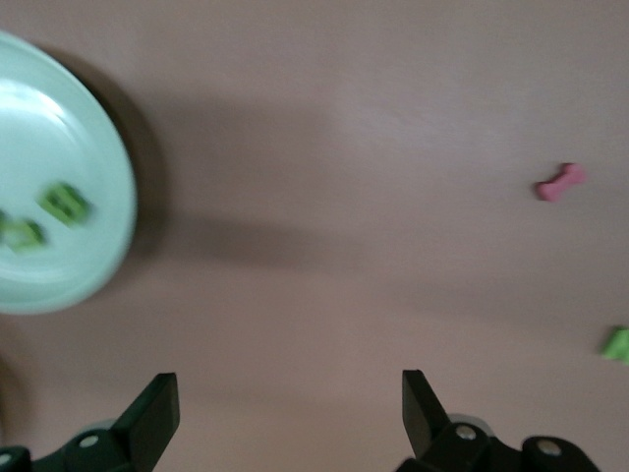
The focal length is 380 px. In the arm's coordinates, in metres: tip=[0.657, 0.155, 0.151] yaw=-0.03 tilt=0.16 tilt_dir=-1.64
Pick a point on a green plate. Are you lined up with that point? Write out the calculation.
Green plate: at (60, 140)
Going straight down, the gripper lands at: (302, 259)
Error right in the image ~ -0.177 m
Error up in the image ~ 0.098 m
Image right, in the arm's axes = (cos(yaw), sin(yaw)) = (cos(-0.03), sin(-0.03)) = (1.000, -0.030)
Image up, in the arm's axes = (-sin(yaw), cos(yaw)) = (0.030, 1.000)
Move = error right * image right + error up * image up = -0.177 * (1.000, -0.030) + 0.098 * (0.030, 1.000) = (-0.174, 0.103) m
New position = tip + move = (0.657, 0.155) + (-0.174, 0.103) = (0.483, 0.258) m
Length of the move = sqrt((-0.174)**2 + 0.103**2) = 0.202 m
Lined up (within 0.02 m)? 0.202 >= 0.02, so no
